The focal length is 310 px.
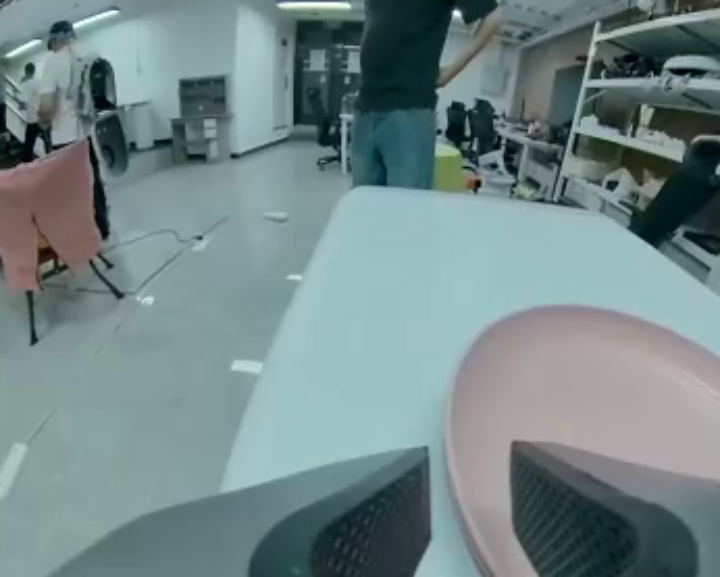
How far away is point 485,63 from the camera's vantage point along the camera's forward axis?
196.81 inches

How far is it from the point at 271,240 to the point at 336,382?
7.549ft

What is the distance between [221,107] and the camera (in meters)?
4.734

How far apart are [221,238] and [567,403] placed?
2.612 m

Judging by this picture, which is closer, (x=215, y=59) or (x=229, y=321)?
(x=229, y=321)

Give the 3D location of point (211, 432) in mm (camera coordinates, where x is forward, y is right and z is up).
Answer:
(1085, -543, -488)

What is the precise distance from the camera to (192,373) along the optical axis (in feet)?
4.323

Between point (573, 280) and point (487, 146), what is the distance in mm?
3996

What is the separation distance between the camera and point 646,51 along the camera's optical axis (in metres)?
1.493

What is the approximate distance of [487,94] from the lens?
5.281 m

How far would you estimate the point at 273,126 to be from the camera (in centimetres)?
615.7

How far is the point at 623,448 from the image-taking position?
0.488 ft

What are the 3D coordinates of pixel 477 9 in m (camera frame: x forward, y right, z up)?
(0.822, 0.323, 0.973)

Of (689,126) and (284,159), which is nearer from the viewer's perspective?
(689,126)

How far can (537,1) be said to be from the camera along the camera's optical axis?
3235mm

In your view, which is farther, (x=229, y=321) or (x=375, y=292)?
(x=229, y=321)

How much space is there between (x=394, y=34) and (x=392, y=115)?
0.291 metres

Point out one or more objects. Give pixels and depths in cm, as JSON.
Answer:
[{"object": "person", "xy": [408, 44], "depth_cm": 94.4}]
